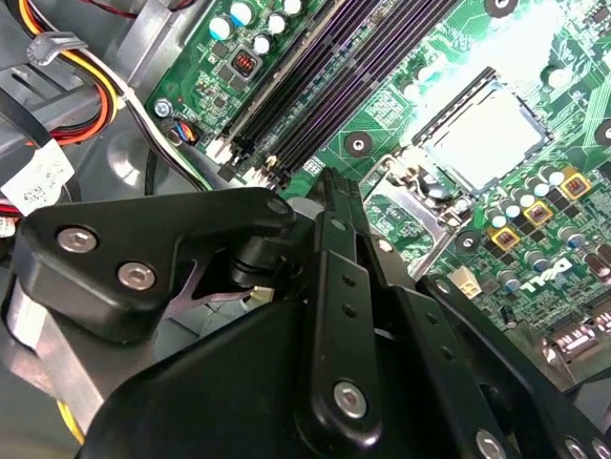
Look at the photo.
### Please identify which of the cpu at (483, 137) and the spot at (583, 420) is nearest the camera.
The spot at (583, 420) sits closer.

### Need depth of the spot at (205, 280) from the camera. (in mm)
Approximately 106 mm.

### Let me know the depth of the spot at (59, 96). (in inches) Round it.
That's 6 in.

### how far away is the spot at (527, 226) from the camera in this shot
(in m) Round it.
It's roughly 0.20 m from the lens.

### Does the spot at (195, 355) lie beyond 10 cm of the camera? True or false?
false

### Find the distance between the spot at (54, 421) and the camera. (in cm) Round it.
It's roughly 18 cm from the lens.

